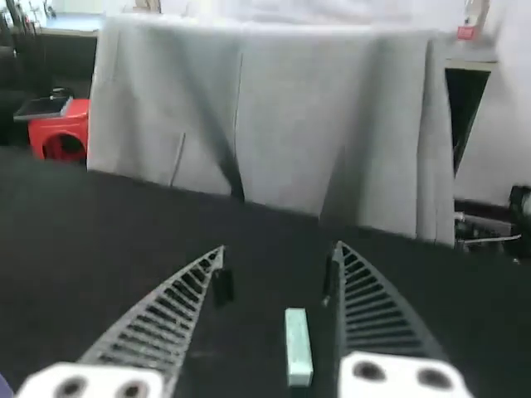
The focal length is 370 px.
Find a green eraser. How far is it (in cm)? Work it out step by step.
Pixel: (298, 343)
Edges: (285, 348), (310, 346)
Span in the image = √((310 − 285)² + (348 − 346)²) = 25 px
True span ≈ 1.9 cm
Depth = focal length × true span ÷ span in the image = 370 × 1.9 ÷ 25 = 28.1 cm
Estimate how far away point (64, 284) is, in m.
0.360
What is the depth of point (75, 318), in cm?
32.7
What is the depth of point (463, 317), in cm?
32.3
